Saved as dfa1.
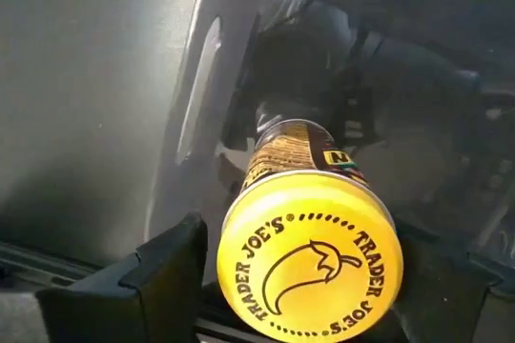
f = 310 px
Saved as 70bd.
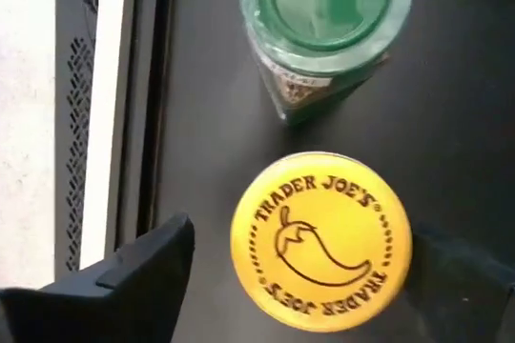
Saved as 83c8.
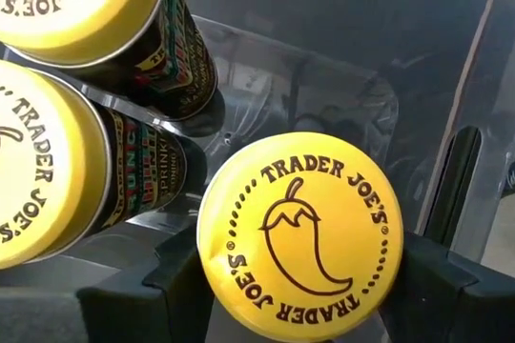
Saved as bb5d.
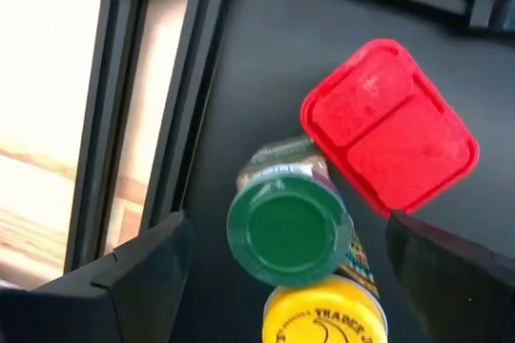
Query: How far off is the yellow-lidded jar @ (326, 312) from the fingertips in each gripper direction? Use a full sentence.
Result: Seen from the gripper's frame, the fingertips reach the yellow-lidded jar @ (326, 312) by moving 1.5 cm to the right, 3.4 cm down and 0.5 cm back.
